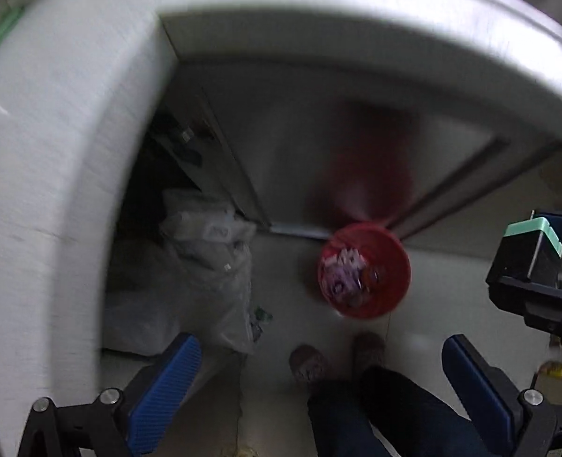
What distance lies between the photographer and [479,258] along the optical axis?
79.2 centimetres

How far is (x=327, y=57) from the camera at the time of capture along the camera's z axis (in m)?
0.17

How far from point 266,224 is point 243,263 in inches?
5.07

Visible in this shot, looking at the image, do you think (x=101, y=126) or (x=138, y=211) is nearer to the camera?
(x=101, y=126)

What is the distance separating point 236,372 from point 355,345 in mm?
368

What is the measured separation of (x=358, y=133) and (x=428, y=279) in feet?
2.34

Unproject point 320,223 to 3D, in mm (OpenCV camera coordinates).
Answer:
(98, -13, 711)

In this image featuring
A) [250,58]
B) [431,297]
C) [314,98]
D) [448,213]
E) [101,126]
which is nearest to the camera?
[101,126]

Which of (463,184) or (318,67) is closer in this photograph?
(318,67)

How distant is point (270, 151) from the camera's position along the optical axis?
357 mm

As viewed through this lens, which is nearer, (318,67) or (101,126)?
(101,126)

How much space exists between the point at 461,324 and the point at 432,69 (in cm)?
90.1

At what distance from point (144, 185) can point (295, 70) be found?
38.2 centimetres

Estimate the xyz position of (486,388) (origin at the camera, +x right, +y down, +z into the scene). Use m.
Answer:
(0.060, 0.048, 0.059)

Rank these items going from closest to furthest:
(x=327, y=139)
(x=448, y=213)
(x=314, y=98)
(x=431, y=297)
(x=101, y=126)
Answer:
(x=101, y=126) < (x=314, y=98) < (x=327, y=139) < (x=448, y=213) < (x=431, y=297)

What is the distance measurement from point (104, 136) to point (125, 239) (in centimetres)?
36.2

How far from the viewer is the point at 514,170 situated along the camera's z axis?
0.24 m

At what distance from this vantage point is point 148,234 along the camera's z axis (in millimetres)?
493

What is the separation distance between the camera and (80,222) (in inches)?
5.30

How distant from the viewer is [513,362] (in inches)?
28.02

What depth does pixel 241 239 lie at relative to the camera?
726 millimetres

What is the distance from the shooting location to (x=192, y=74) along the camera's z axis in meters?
0.21

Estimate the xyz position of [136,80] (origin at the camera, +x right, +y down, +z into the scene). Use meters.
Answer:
(-0.098, -0.098, 0.153)
